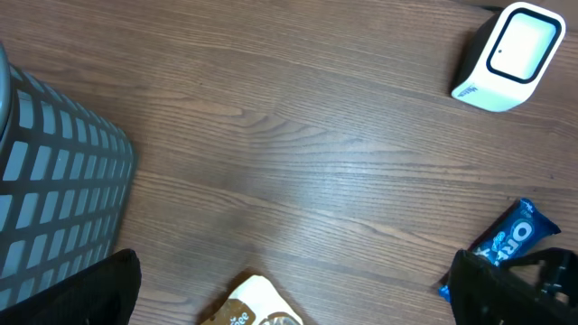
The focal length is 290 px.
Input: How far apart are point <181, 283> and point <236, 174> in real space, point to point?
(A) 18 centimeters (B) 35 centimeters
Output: (A) 18 centimeters
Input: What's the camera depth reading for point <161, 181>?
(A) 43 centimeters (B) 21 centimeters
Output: (A) 43 centimeters
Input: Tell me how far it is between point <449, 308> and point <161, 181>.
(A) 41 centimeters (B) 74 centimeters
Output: (A) 41 centimeters
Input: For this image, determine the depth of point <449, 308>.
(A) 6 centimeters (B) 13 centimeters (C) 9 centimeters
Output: (C) 9 centimeters
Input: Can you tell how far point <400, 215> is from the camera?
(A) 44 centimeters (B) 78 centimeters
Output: (A) 44 centimeters
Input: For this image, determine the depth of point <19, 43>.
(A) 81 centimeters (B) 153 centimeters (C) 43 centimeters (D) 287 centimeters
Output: (C) 43 centimeters
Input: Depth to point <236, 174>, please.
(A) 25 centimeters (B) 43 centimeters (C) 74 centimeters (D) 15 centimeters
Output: (B) 43 centimeters
